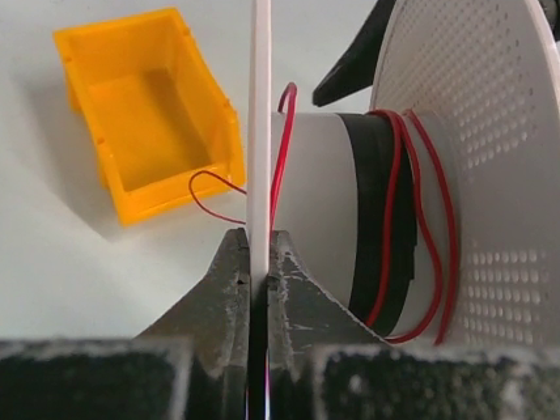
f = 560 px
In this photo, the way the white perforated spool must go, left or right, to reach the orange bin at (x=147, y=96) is left.
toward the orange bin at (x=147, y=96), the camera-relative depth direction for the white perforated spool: farther
